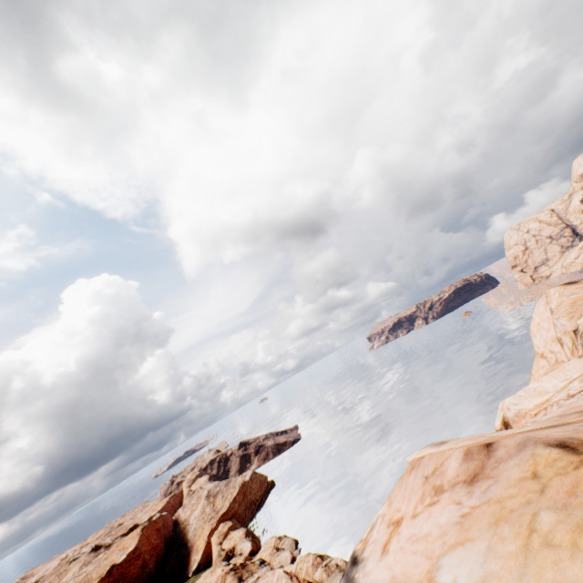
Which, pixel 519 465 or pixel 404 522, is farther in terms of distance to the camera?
pixel 404 522

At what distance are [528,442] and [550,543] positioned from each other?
1691 mm

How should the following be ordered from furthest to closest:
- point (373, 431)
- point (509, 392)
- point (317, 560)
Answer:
point (373, 431) > point (509, 392) > point (317, 560)

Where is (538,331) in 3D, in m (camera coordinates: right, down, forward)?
(25.27, 4.05, 29.78)

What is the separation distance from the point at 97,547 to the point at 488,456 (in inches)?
3820

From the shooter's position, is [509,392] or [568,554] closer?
[568,554]

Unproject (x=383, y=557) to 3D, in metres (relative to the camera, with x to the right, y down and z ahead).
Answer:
(1.39, 4.04, 4.42)

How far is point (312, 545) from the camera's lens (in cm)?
4538

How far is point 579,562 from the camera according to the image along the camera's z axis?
2.03m

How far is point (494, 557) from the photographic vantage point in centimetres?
267

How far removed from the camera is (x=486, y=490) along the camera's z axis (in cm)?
361

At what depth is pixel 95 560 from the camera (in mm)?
60188

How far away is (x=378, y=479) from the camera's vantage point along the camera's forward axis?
52.6m

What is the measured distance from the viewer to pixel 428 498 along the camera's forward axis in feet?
15.7

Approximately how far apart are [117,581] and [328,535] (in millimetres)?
38950

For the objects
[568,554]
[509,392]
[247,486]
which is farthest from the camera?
[247,486]

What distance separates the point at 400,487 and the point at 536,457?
3.25 meters

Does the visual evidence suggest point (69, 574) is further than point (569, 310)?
Yes

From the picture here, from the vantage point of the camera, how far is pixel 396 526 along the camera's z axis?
495cm

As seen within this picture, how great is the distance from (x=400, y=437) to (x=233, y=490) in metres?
40.4

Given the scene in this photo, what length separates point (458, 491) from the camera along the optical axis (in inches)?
164

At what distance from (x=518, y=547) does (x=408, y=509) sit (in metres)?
2.96

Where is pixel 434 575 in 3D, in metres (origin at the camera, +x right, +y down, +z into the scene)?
(1.53, 3.05, 3.13)
